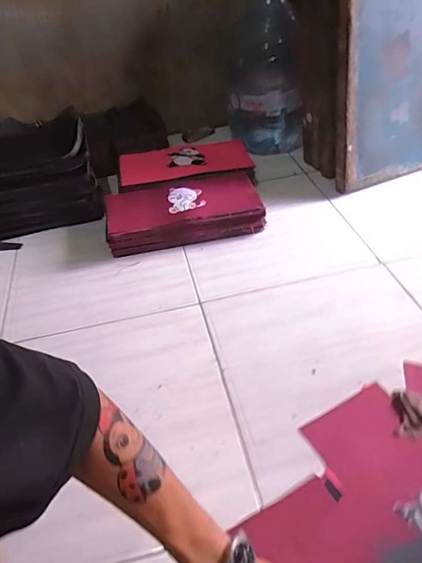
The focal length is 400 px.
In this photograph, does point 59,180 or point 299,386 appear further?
point 59,180

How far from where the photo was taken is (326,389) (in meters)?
0.663

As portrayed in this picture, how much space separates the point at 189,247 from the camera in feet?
2.975

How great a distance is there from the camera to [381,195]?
0.993m

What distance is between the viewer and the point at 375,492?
0.555 metres

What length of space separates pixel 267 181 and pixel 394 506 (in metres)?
0.786

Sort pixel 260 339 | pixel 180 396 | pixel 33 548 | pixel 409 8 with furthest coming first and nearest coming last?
1. pixel 409 8
2. pixel 260 339
3. pixel 180 396
4. pixel 33 548

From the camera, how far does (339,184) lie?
1015 mm

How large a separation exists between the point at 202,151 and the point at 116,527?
2.725 feet

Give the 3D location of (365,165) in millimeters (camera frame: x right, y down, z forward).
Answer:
(378, -285, 990)

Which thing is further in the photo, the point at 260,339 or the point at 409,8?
the point at 409,8

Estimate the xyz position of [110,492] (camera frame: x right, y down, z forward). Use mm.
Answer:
(-94, 195, 385)

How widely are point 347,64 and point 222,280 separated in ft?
1.696

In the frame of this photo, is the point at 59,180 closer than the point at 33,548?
No

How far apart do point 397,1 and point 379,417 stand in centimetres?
78.3

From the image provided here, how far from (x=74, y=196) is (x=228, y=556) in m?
0.780

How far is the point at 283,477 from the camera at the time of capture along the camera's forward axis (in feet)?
1.877

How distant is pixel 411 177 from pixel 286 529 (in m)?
0.858

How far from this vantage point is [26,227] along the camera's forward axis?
0.956m

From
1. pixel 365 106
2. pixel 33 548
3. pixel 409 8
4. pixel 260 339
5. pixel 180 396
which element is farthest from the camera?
pixel 365 106

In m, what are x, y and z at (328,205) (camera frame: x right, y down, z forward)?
(0.291, -0.190, 1.002)

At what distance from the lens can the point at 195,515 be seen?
398mm

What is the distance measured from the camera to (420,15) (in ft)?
2.714
